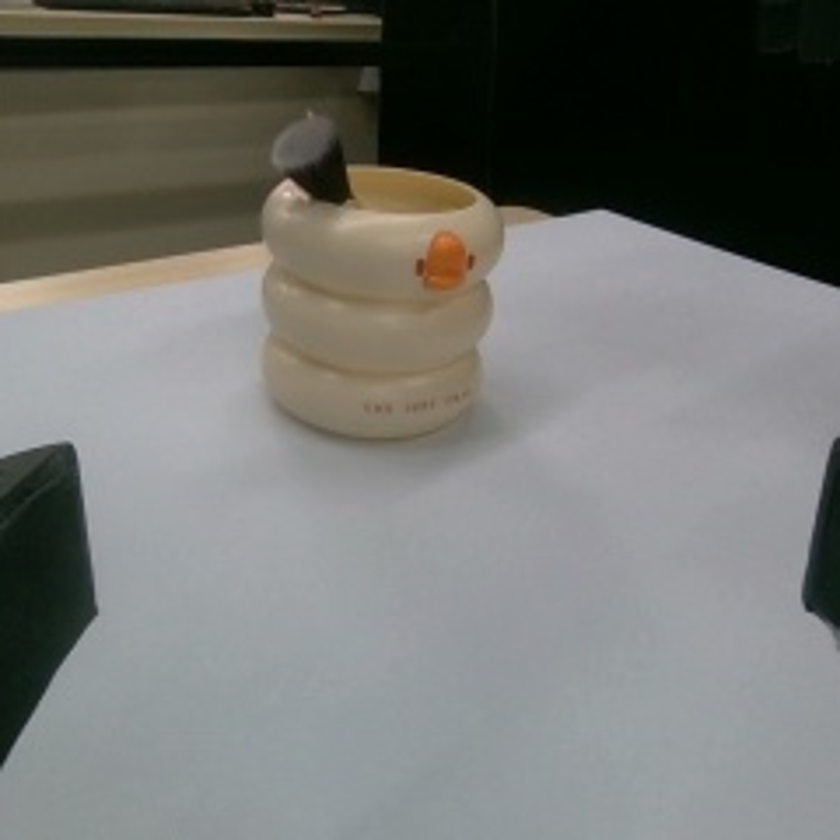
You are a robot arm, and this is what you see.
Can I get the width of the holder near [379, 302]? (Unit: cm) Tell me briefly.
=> A gripper closing on the holder near [379, 302] needs an opening of about 9.6 centimetres.
